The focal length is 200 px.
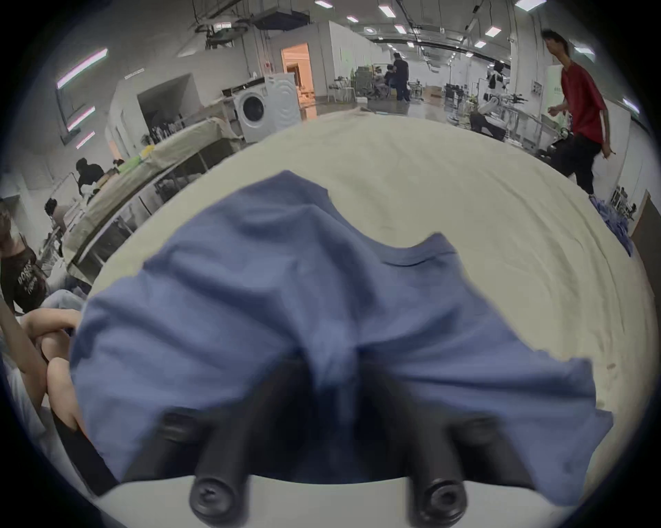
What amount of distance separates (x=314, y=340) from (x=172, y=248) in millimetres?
175

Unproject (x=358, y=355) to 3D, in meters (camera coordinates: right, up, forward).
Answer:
(0.020, -0.065, 0.129)

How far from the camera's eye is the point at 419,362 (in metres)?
0.124

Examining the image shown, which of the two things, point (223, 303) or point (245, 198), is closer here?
point (223, 303)

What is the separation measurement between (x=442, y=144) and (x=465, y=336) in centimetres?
43.9

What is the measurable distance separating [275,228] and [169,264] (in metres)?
0.125

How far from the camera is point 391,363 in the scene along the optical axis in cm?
12.6

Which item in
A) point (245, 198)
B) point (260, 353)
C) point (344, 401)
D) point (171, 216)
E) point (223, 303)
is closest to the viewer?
point (344, 401)

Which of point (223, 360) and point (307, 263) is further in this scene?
point (307, 263)

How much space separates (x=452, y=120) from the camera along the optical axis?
2.629 meters

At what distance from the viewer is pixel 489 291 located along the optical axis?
4.92 inches

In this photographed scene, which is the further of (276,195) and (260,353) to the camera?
(276,195)

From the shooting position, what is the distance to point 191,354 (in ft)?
0.430

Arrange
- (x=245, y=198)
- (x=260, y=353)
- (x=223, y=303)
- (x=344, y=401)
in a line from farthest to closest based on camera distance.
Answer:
1. (x=245, y=198)
2. (x=223, y=303)
3. (x=260, y=353)
4. (x=344, y=401)

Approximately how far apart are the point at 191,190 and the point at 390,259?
16.05 inches

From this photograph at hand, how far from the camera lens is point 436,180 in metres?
0.237

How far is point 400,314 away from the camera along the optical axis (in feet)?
0.460

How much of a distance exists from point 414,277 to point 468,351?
8.0 centimetres

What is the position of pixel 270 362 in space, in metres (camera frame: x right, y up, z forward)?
(-0.046, -0.074, 0.132)

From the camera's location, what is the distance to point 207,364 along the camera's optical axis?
129mm

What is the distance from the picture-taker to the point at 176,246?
165 mm

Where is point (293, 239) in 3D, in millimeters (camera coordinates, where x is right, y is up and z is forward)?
(-34, 24, 178)

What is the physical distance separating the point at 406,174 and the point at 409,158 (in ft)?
0.241
